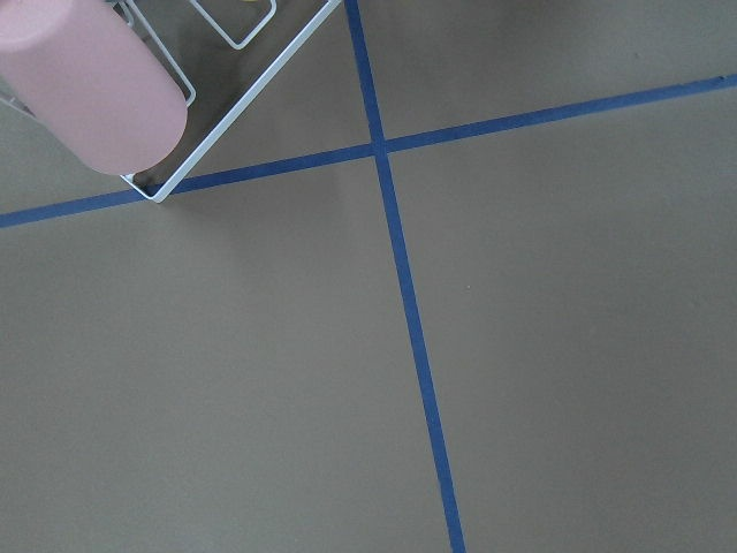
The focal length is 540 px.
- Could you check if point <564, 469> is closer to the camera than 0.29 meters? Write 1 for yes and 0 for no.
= 0
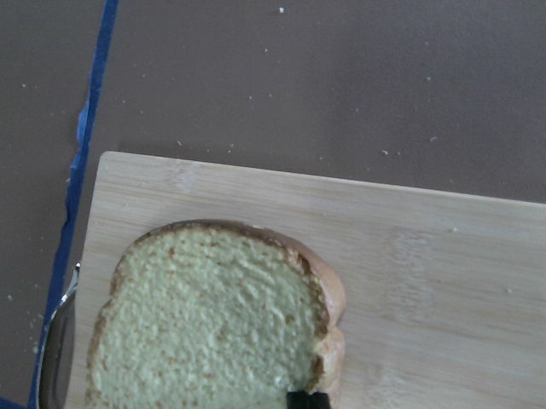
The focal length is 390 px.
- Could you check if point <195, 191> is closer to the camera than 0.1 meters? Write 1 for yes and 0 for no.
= 0
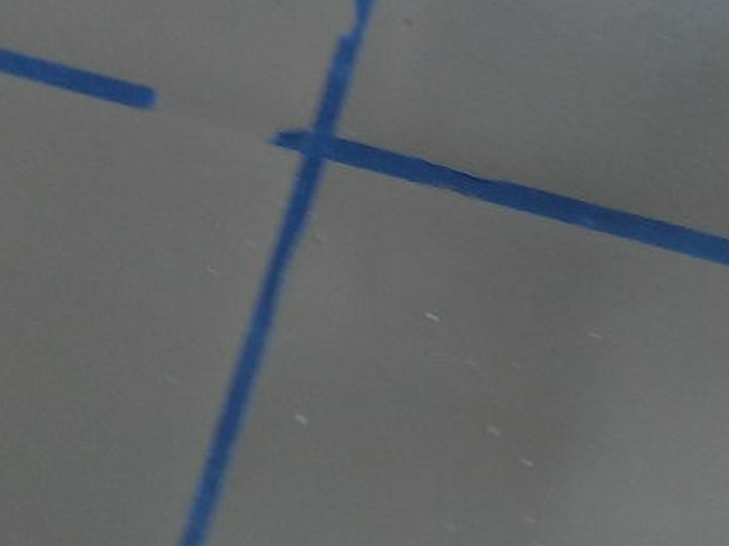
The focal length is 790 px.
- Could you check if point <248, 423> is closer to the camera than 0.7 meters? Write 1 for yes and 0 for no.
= 1
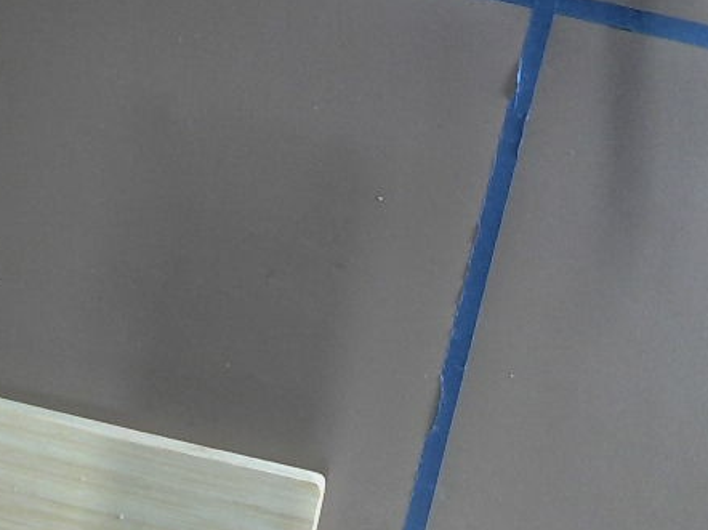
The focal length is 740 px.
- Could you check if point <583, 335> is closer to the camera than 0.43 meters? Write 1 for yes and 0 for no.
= 1
